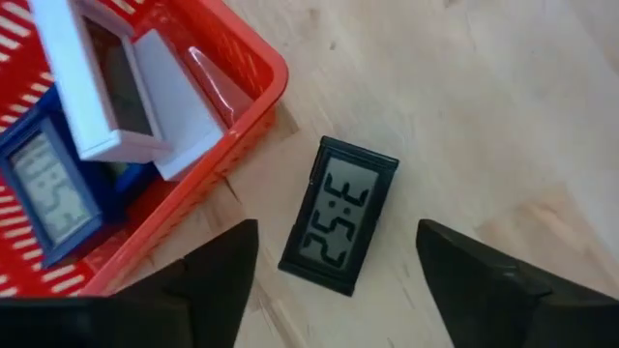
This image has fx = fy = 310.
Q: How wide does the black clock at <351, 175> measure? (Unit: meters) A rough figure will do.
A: About 0.03m.
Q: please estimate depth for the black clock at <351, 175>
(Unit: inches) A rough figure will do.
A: Roughly 5in from the viewpoint.
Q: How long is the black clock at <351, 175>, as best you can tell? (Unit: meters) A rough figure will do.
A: 0.06m or so.
